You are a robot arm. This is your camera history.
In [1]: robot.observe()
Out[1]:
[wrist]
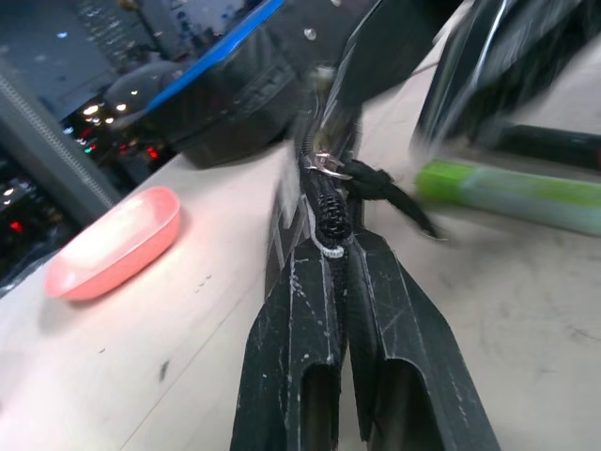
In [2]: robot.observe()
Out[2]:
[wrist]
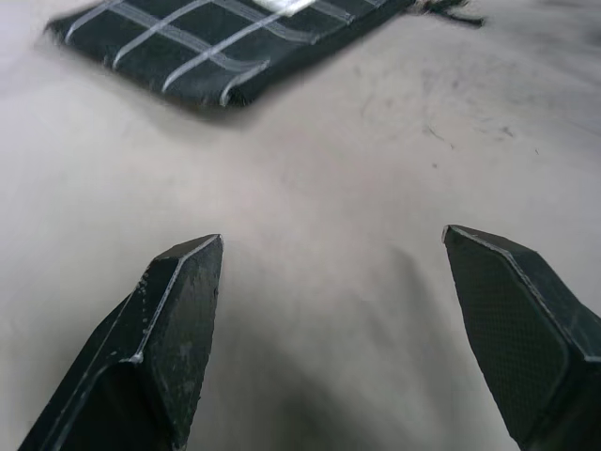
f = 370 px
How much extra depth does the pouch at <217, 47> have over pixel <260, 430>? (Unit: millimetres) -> 89 millimeters
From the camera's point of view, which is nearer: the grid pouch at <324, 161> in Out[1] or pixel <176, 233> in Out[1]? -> the grid pouch at <324, 161> in Out[1]
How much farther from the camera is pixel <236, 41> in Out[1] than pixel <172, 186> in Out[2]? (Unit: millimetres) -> 265 millimeters
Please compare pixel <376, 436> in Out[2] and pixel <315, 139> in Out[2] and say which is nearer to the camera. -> pixel <376, 436> in Out[2]
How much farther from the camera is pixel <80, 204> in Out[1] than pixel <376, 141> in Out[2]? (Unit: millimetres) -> 666 millimeters
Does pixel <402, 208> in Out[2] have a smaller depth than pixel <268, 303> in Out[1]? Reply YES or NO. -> NO
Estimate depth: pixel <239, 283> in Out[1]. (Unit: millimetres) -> 267 millimeters
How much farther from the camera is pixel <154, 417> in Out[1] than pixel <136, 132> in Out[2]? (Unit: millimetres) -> 58 millimeters
